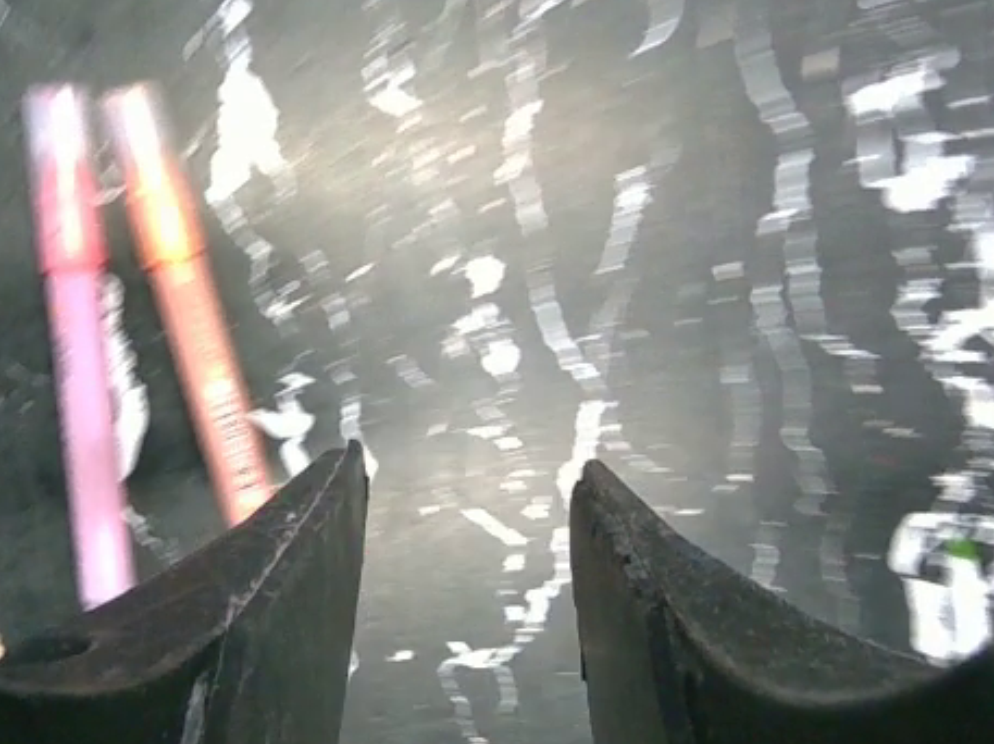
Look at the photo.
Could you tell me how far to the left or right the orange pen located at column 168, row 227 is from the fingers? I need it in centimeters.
Left by 6.8 centimeters
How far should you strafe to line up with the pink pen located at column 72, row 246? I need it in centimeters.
Left by 8.6 centimeters
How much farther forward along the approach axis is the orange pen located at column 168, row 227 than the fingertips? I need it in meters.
0.077 meters
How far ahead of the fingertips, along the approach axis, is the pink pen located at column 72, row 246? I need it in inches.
2.6 inches
